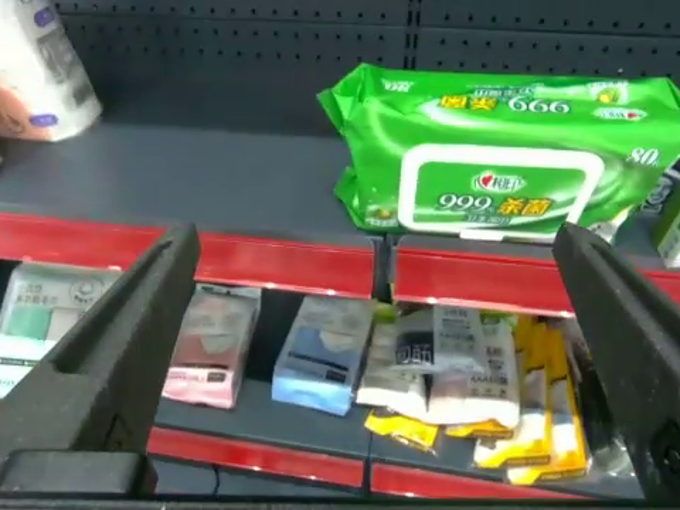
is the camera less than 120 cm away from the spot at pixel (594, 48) Yes
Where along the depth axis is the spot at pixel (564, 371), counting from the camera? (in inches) I'd say 26.5 in.
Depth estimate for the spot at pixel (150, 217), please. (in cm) Around 37.7 cm.
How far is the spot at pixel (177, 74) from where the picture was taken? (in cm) About 55.2 cm from the camera.
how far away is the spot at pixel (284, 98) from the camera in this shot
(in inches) Roughly 20.3 in.
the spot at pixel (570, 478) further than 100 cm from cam No
